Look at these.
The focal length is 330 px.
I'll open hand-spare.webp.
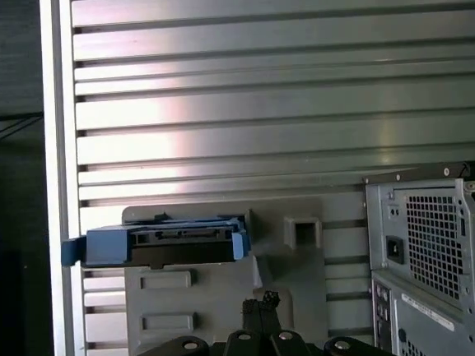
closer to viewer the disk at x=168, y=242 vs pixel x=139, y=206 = The disk at x=168, y=242.
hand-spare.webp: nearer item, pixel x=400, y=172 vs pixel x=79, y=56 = Pixel x=400, y=172.
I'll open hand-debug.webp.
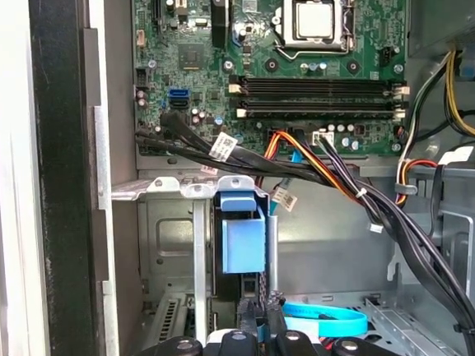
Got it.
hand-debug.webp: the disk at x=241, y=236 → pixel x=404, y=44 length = 26.3 centimetres.
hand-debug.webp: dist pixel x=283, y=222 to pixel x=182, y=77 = 16.6 centimetres.
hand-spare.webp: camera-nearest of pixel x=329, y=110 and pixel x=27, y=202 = Pixel x=329, y=110.
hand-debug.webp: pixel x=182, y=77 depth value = 28.8 centimetres.
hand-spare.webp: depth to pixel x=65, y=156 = 37.1 centimetres.
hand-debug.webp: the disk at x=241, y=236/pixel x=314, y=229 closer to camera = The disk at x=241, y=236.
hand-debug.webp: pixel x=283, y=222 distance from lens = 32.3 centimetres.
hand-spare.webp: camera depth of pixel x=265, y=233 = 35.0 centimetres.
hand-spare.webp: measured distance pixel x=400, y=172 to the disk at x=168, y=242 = 19.5 centimetres.
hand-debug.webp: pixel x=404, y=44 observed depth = 30.4 centimetres.
